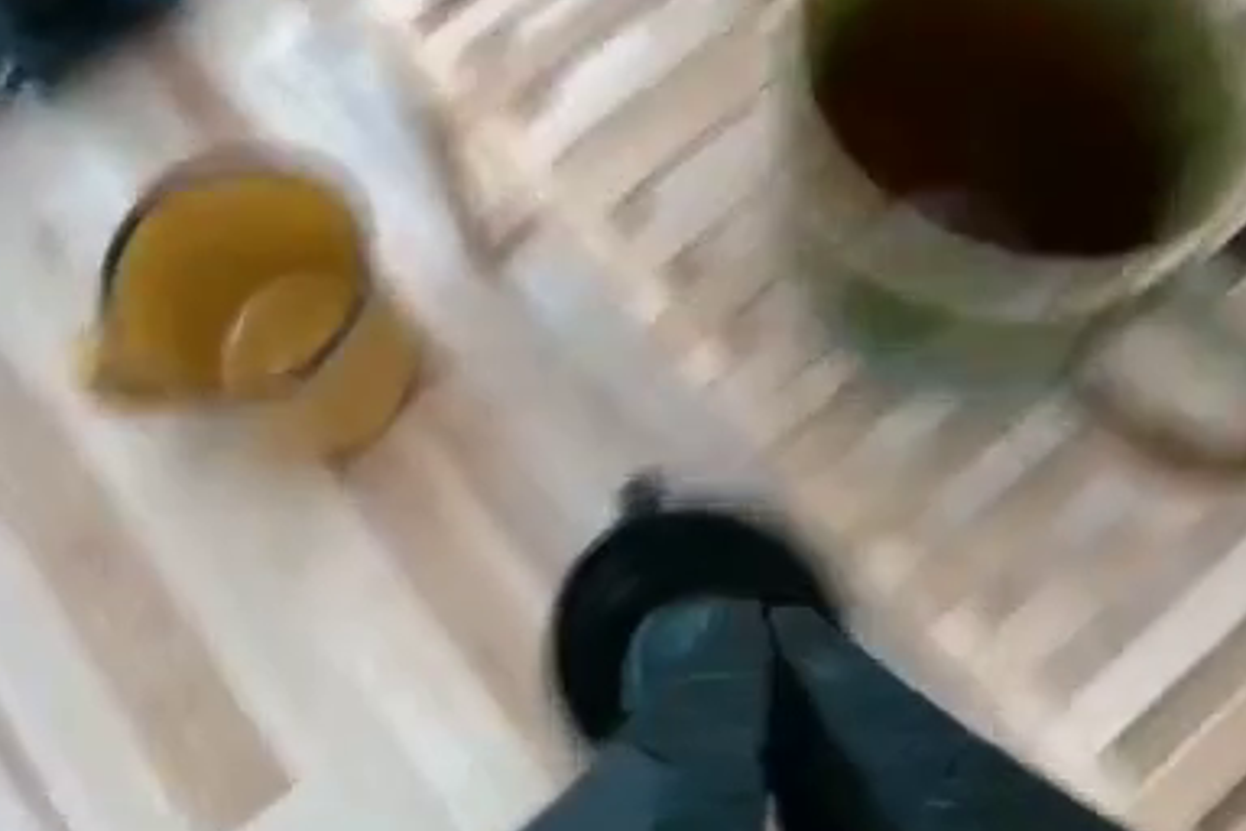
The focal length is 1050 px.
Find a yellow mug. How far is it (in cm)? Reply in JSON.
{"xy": [248, 319], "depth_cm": 50.5}
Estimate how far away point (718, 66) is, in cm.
35.5
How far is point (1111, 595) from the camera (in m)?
0.295
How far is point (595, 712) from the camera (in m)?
0.396
